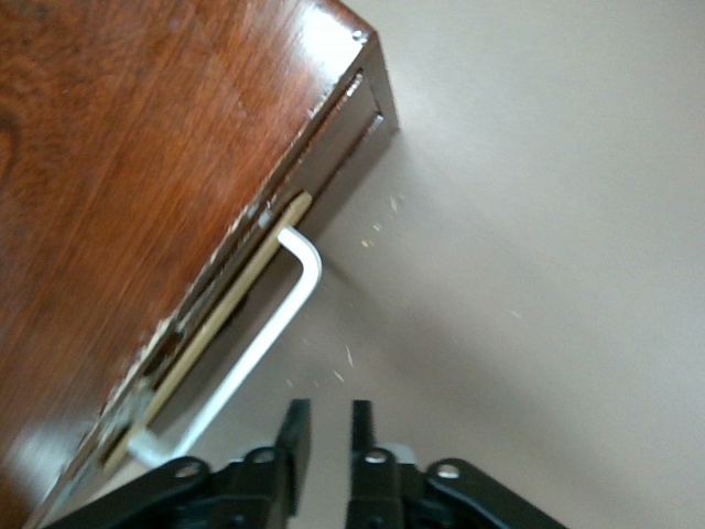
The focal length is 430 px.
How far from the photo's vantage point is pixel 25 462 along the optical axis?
0.199m

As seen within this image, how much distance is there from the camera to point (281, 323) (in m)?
0.221

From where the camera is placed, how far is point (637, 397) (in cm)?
36.0

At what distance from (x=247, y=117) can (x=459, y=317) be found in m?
0.268

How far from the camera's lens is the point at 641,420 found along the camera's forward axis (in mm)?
362

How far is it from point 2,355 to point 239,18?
18.0 centimetres

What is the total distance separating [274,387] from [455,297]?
0.189 metres

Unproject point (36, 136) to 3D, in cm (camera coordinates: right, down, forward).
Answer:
(-13.0, -5.4, 17.2)

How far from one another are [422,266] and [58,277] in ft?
0.863

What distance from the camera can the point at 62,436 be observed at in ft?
0.637

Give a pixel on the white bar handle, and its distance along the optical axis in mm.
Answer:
(266, 343), 224 mm

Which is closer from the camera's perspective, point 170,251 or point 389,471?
point 389,471

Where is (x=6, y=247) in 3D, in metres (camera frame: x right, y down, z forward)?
(-0.151, -0.009, 0.183)

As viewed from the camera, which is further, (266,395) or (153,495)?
(266,395)

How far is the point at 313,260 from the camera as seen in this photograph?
8.56 inches

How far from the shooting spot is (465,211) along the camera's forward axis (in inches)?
14.04

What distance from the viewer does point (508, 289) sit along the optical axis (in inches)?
14.22

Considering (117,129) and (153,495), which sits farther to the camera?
(117,129)
